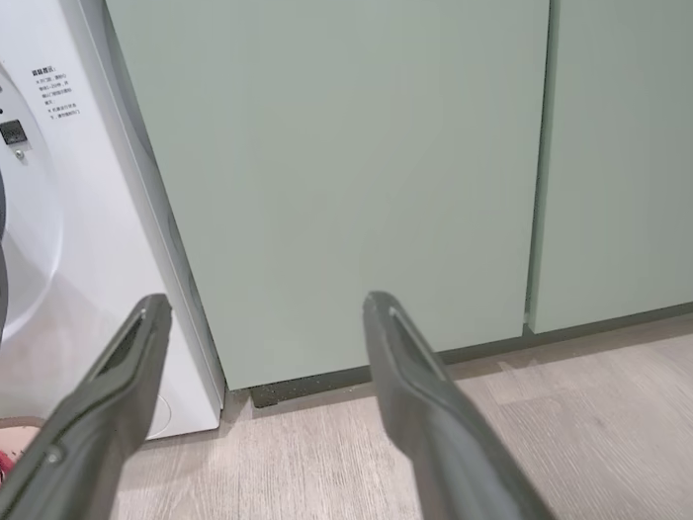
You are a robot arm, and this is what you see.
Operator: Tell which is farther away: the point at (245,52) or the point at (269,469).
Robot: When the point at (245,52) and the point at (269,469) are compared by camera distance, the farther is the point at (269,469).
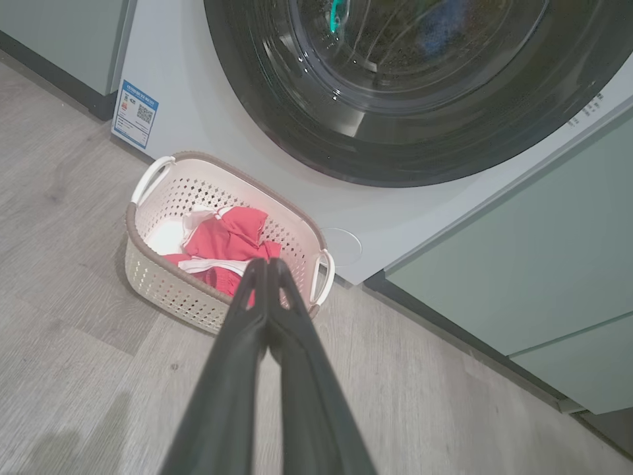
Operator: Tell which is farther away: the point at (6,343) or the point at (205,94).
Robot: When the point at (6,343) and the point at (205,94) are compared by camera distance, the farther is the point at (205,94).
